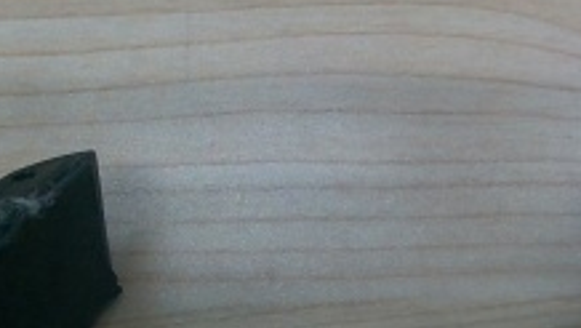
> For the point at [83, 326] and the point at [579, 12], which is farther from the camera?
The point at [579, 12].
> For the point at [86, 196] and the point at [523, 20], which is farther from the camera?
The point at [523, 20].
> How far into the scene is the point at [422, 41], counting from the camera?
11.6 centimeters.
